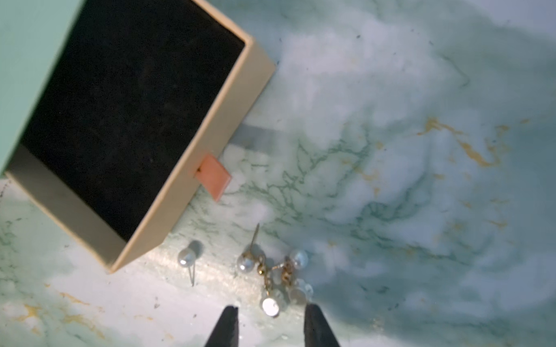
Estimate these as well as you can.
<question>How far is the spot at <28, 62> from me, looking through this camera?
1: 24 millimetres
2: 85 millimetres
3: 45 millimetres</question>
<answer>2</answer>
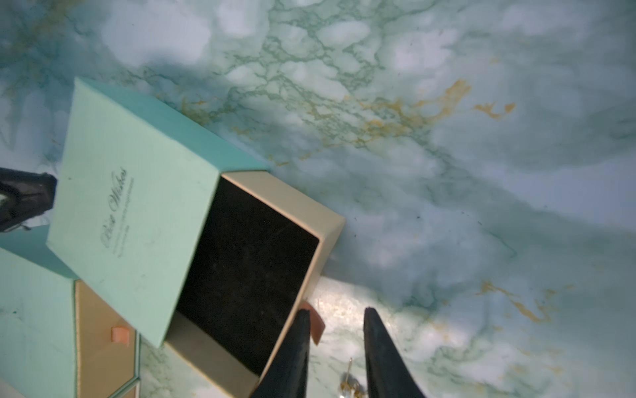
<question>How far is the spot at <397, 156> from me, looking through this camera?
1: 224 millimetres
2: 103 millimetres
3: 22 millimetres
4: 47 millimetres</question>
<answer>2</answer>
